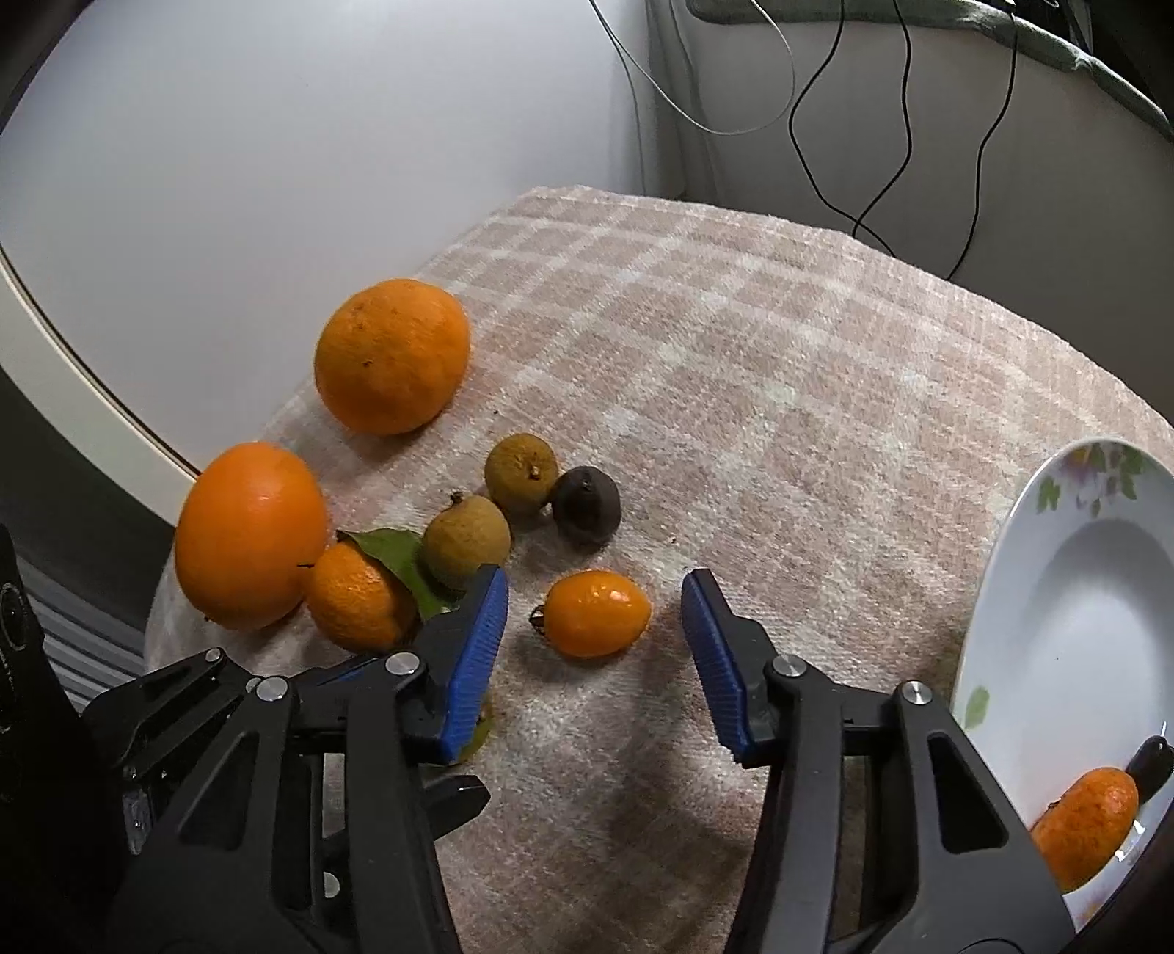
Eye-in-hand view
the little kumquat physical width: 0.027 m
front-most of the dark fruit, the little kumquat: the little kumquat
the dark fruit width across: 0.021 m
